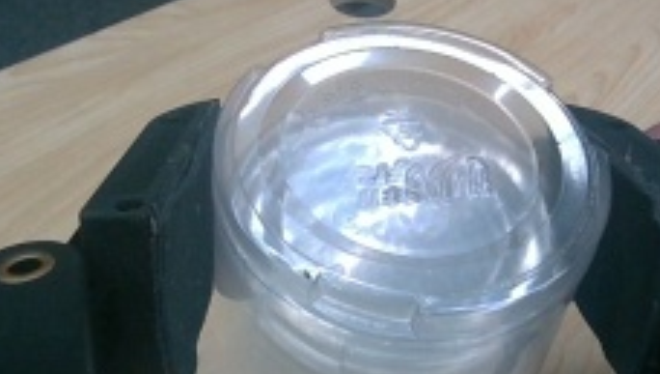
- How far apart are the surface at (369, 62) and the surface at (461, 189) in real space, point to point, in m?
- 0.027 m
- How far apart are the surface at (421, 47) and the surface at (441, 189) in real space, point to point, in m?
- 0.027 m
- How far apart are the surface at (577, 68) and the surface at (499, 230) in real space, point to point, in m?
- 0.375 m
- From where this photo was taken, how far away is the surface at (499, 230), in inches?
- 3.3 in
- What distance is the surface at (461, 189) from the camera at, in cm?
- 8.9 cm
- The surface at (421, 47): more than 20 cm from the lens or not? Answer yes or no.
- no
